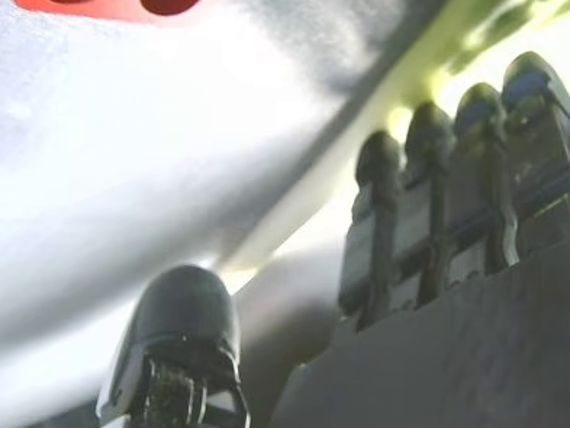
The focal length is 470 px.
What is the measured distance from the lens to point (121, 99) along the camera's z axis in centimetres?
13.9

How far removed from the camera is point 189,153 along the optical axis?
0.184 metres

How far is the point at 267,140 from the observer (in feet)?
0.646

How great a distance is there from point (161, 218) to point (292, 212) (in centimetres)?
7.9

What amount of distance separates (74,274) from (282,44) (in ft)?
0.570

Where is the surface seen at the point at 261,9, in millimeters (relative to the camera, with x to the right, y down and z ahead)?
(-6, -52, 123)

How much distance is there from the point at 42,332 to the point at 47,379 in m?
0.194

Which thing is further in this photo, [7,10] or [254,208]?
[254,208]

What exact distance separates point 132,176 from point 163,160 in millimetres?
12

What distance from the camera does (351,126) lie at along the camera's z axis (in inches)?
8.33

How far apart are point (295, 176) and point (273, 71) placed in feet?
0.340

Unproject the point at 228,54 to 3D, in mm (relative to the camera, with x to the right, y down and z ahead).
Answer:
(-15, -44, 136)

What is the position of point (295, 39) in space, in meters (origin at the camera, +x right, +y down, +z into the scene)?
(0.003, -0.051, 0.140)

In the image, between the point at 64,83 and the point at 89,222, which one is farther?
the point at 89,222

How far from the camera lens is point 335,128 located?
212 millimetres

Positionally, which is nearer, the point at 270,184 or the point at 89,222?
the point at 89,222

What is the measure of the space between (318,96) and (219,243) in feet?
0.527

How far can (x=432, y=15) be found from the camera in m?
0.147

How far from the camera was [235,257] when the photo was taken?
1.180 ft

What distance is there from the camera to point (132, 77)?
13.2 cm

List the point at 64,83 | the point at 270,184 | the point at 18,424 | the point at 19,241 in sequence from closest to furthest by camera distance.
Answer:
the point at 64,83 < the point at 19,241 < the point at 270,184 < the point at 18,424

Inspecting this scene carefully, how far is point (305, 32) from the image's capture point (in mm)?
138

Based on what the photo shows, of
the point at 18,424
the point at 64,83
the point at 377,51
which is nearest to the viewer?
the point at 64,83
